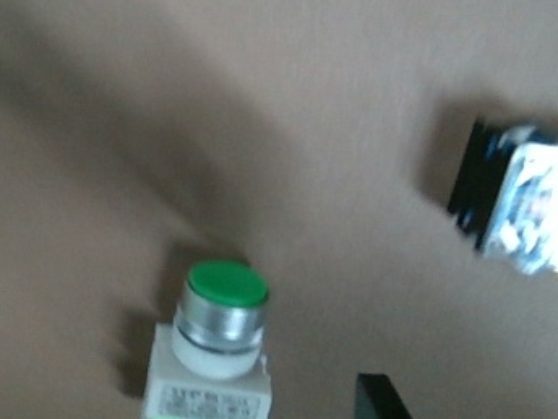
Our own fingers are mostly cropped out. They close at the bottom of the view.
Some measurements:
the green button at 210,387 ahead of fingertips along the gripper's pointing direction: 0.8 in
